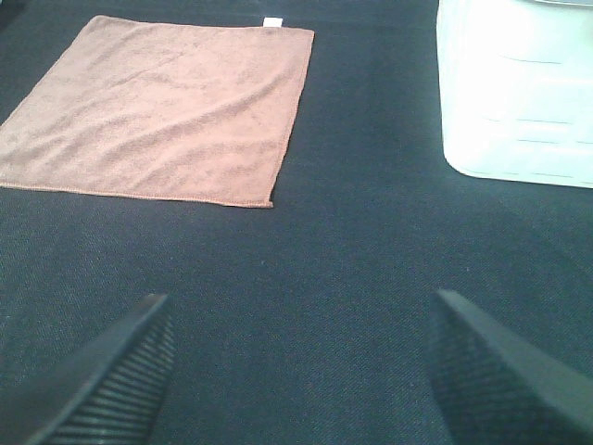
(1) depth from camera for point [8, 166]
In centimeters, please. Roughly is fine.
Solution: Somewhere near 49 cm.
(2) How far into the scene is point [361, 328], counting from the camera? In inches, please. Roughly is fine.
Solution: Close to 15 in.
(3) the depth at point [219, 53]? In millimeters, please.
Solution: About 620 mm from the camera.
